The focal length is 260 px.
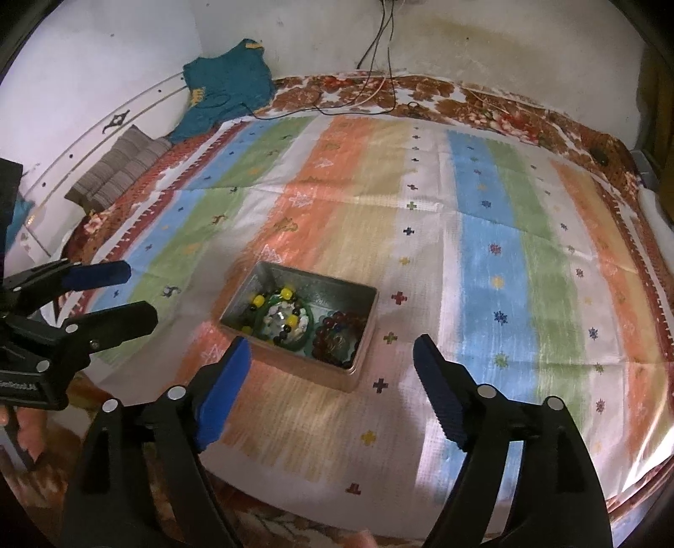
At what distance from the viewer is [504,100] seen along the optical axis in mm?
633

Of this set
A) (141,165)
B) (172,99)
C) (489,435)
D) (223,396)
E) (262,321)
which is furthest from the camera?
(172,99)

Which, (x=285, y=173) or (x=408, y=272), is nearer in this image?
(x=408, y=272)

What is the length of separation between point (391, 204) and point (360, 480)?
1.262 ft

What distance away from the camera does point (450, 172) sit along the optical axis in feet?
1.511

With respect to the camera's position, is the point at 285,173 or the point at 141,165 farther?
the point at 141,165

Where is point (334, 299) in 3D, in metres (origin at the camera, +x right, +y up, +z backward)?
(-0.002, -0.027, -0.288)

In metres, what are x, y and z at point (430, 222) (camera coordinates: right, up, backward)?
(0.146, 0.081, -0.378)

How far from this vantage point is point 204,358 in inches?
10.62

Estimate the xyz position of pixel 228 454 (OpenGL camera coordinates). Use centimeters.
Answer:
(-9.9, -16.5, -18.1)

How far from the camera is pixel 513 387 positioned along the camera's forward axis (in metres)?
0.224

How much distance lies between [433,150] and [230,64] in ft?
3.199

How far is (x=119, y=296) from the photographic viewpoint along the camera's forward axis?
33.5 cm

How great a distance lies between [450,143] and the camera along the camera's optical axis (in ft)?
1.756

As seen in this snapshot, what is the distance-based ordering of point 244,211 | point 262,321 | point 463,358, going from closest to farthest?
point 463,358, point 262,321, point 244,211

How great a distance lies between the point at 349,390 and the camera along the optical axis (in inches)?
9.49

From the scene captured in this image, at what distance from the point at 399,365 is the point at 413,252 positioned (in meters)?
0.164

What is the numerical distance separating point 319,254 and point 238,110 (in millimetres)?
770

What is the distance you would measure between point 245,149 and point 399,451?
0.701 metres

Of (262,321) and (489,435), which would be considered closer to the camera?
(489,435)

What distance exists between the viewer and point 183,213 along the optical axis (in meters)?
0.457

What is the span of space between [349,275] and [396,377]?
0.482ft

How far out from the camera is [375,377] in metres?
0.252
